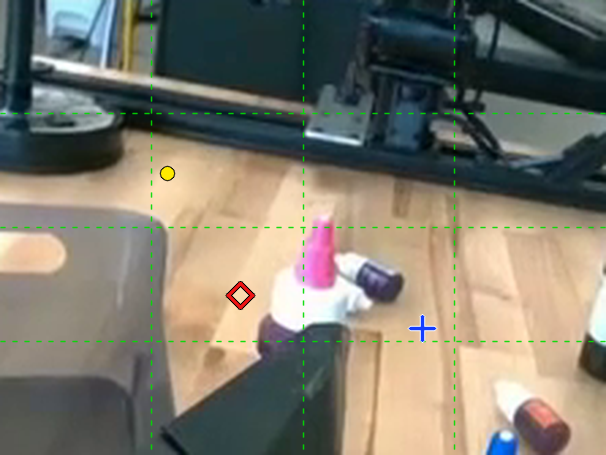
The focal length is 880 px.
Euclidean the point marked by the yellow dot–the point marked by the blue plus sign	29 centimeters
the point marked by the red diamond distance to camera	55 centimeters
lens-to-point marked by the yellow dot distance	72 centimeters
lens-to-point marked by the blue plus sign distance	53 centimeters
